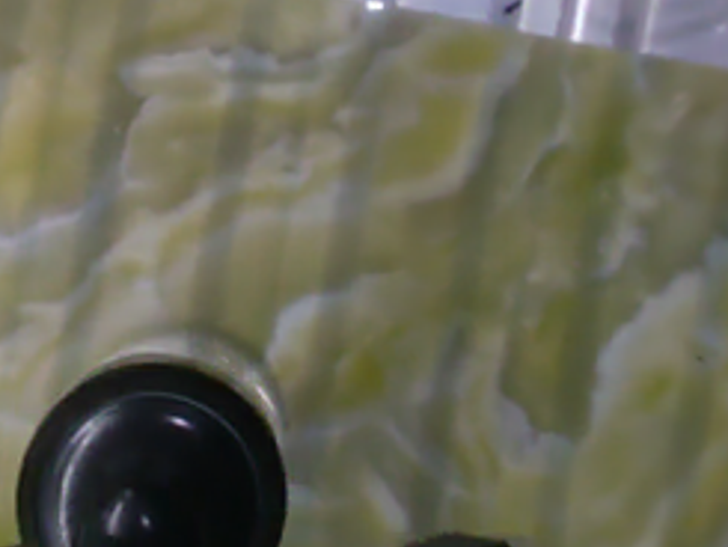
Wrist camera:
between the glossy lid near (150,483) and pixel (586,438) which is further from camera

Pixel (586,438).

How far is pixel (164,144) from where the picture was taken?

0.420 m.

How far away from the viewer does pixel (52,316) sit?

0.420 m.

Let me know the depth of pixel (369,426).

0.430 m.

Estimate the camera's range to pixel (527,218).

0.431 m.

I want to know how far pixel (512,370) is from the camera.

0.433 m.

